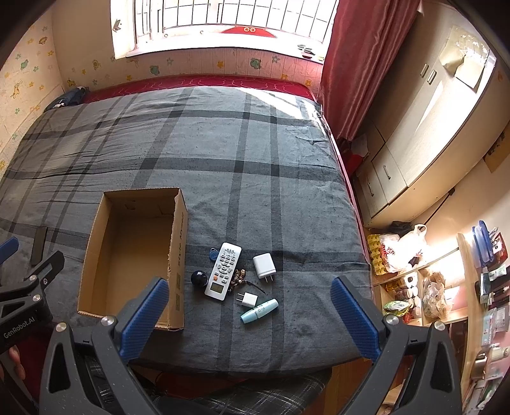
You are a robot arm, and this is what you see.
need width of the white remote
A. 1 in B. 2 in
B

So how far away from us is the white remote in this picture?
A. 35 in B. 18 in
B

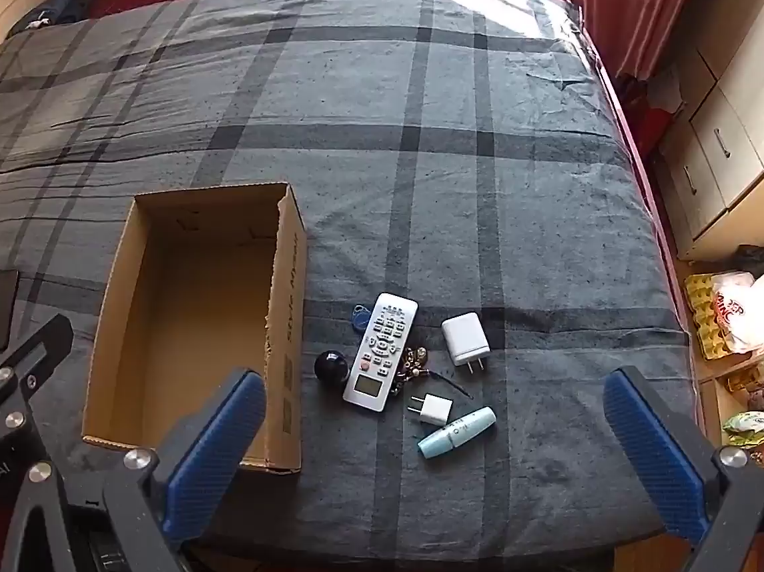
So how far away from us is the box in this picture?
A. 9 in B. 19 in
B

